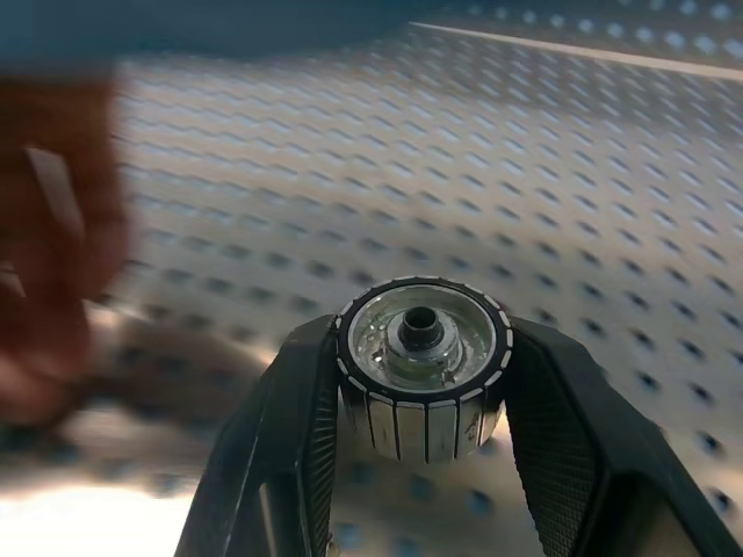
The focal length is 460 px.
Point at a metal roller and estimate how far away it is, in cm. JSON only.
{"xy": [424, 349], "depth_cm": 8.6}
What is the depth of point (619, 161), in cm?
22.6
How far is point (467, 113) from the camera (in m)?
0.246
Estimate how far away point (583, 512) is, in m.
0.060
